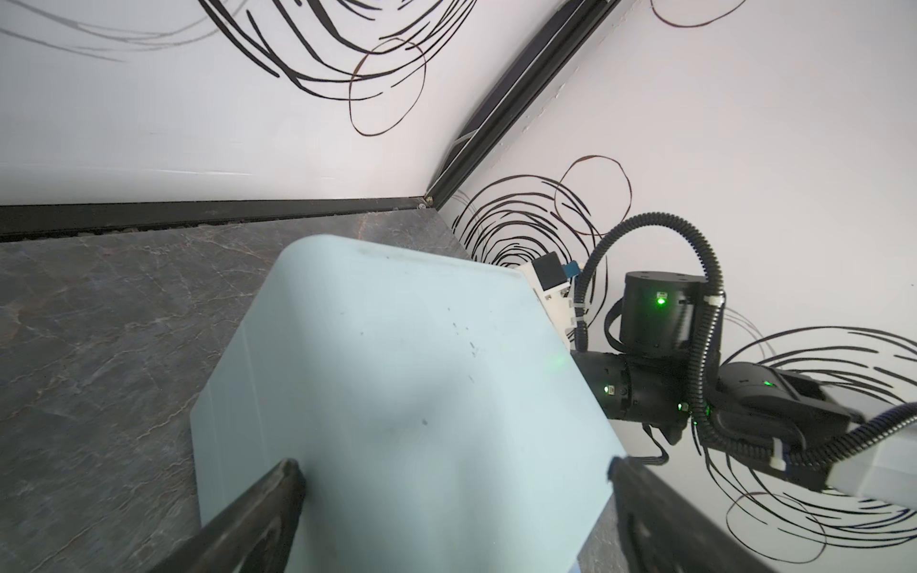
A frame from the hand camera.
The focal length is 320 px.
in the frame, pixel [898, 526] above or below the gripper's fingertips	below
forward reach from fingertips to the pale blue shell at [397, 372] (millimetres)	18
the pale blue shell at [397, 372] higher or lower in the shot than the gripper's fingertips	higher
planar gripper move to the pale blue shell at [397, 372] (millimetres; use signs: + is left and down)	(19, -19)
